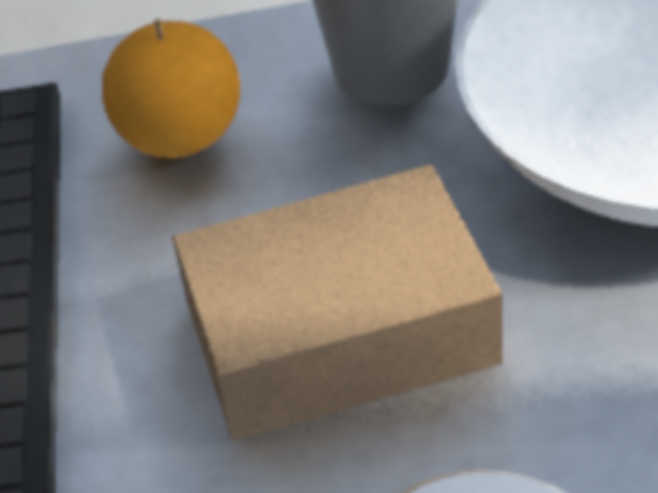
Input: How far does the box at pixel (x=338, y=302) sit from the cup at pixel (x=389, y=3)? (in cm)
Output: Just about 15.1 cm.
Input: Tell me how far into the scene the spot at pixel (x=443, y=207) sits, measured from the camera. (in cm)
Output: It's 59.0 cm away.
Input: I need the actual distance from the spot at pixel (x=591, y=105) to the spot at pixel (x=418, y=76), not the on-screen one. (in cm)
Output: Roughly 7.6 cm.
Input: If I'm looking through this camera, how far away is the cup at pixel (x=389, y=3)? (in cm)
Output: It's about 64.4 cm away.
Input: Camera distance of the spot at pixel (x=513, y=88)? (in cm)
Output: I'd estimate 66.9 cm.
Input: Depth to the box at pixel (x=338, y=302), please. (in cm)
Output: About 56.0 cm from the camera.
Input: depth from camera for the spot at pixel (x=610, y=64)
(in cm)
Output: Close to 69.3 cm.
Input: Using depth, how far is the spot at pixel (x=610, y=64) from the spot at pixel (x=163, y=486)? (in cm)
Output: I'd say 28.7 cm.
